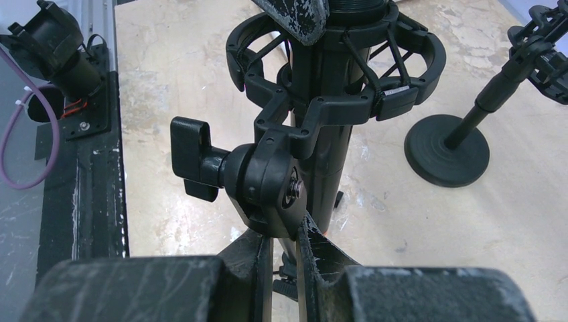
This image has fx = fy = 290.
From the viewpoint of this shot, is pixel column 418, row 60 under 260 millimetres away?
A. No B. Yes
A
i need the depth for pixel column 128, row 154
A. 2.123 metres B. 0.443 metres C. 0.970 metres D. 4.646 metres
B
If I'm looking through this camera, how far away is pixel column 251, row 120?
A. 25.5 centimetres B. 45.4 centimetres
B
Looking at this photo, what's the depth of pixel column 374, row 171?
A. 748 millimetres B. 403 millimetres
B
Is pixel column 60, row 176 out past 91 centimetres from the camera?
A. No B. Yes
A
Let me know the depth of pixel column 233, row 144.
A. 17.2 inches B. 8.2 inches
A
